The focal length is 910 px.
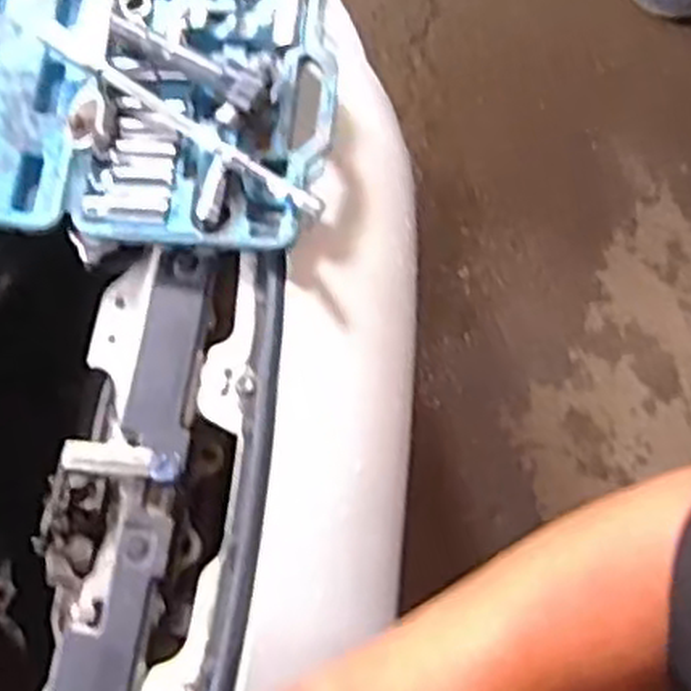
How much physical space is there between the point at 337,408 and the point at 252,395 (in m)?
0.07

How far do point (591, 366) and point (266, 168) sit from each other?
3.144ft

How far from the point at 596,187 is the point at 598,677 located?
136.1cm

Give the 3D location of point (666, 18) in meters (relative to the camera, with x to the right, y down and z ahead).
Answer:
(0.585, -0.597, 1.627)

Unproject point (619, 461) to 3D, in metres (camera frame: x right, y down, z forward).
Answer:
(0.423, 0.175, 1.463)

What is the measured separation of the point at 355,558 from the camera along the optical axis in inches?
27.07

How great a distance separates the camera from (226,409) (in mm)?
657

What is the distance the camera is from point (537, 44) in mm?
1692

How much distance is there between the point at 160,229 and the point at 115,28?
178mm

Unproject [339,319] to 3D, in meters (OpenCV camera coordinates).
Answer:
(-0.005, -0.021, 0.708)

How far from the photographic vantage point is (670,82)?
1610 millimetres

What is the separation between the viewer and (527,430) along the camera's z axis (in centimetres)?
146.8

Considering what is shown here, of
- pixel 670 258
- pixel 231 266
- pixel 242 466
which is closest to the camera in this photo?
pixel 242 466

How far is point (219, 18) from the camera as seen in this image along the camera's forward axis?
72.5 cm

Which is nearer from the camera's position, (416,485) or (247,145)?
(247,145)

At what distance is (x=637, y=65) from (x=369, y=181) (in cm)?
105.7

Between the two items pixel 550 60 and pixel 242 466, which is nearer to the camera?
pixel 242 466

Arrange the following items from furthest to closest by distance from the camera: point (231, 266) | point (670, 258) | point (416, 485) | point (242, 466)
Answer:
point (670, 258)
point (416, 485)
point (231, 266)
point (242, 466)

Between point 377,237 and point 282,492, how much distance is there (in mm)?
243

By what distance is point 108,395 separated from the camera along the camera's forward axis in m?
0.71

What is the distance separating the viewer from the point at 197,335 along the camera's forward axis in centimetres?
69.2

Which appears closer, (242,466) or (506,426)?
(242,466)

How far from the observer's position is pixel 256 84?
26.48 inches
